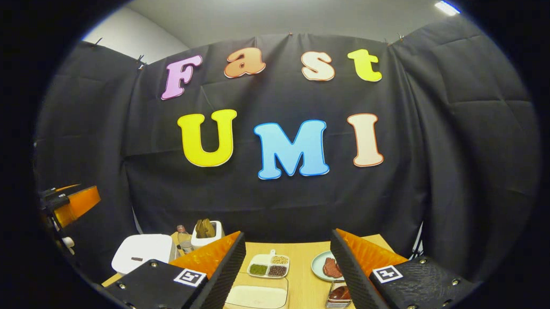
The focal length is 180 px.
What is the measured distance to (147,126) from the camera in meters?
0.849

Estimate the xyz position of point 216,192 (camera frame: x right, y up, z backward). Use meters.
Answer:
(-0.302, -0.216, -0.825)

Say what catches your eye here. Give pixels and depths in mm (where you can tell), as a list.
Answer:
- pale plate [319,265]: 496 mm
- small metal tray [338,294]
- square black-and-white marker [189,277]: 56 mm
- divided dish [268,265]: 526 mm

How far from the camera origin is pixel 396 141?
2.530ft

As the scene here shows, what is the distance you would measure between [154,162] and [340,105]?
1.111 m

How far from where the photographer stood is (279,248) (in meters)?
0.665

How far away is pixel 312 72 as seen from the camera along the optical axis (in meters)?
0.835

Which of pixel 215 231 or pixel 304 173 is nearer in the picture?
pixel 215 231

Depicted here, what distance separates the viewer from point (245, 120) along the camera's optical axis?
828 millimetres

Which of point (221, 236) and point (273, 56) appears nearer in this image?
point (221, 236)

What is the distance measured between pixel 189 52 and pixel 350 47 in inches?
42.79

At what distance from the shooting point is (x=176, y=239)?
714 millimetres

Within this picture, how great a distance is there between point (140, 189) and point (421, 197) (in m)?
1.646

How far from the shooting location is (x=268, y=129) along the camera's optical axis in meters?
0.825

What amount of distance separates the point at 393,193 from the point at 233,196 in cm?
85.0

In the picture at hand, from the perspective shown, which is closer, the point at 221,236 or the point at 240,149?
the point at 221,236

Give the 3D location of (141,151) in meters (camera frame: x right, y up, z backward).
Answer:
(-0.845, 0.033, -0.838)

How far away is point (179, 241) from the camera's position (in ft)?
1.648
